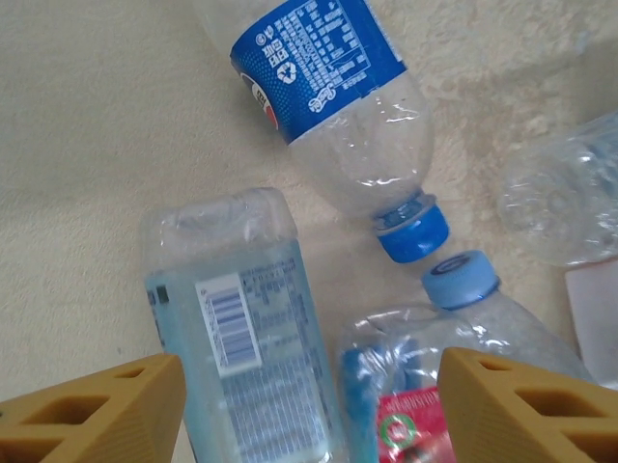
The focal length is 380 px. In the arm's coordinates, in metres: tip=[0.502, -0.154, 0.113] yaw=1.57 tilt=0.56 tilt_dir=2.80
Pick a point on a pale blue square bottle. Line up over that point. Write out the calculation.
Pale blue square bottle: pixel (240, 328)
Spot straight below the gripper: (286, 335)
Error right in the image ≈ -0.015 m
Error up in the image ≈ 0.003 m
Image right, in the arm's axes = (cos(yaw), sin(yaw)) = (cos(1.57), sin(1.57)) = (0.001, 1.000)
Image up, in the arm's axes = (-sin(yaw), cos(yaw)) = (-1.000, 0.001)
Move = error right × image right + error up × image up = -0.015 × (0.001, 1.000) + 0.003 × (-1.000, 0.001) = (-0.003, -0.015) m
Goal = tip + move = (0.502, -0.154) + (-0.003, -0.015) = (0.499, -0.169) m
Length of the move = √((-0.003)² + (-0.015)²) = 0.015 m
Lined up before the move (within 0.02 m)? 0.015 < 0.02, so yes
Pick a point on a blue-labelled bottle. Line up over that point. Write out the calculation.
Blue-labelled bottle: pixel (339, 87)
Spot straight below the gripper: (286, 335)
Error right in the image ≈ 0.018 m
Error up in the image ≈ 0.089 m
Image right, in the arm's axes = (cos(yaw), sin(yaw)) = (cos(1.57), sin(1.57)) = (0.001, 1.000)
Image up, in the arm's axes = (-sin(yaw), cos(yaw)) = (-1.000, 0.001)
Move = error right × image right + error up × image up = 0.018 × (0.001, 1.000) + 0.089 × (-1.000, 0.001) = (-0.089, 0.018) m
Goal = tip + move = (0.502, -0.154) + (-0.089, 0.018) = (0.413, -0.136) m
Length of the move = √((-0.089)² + 0.018²) = 0.091 m
Lined up before the move (within 0.02 m)? 0.091 ≥ 0.02, so no
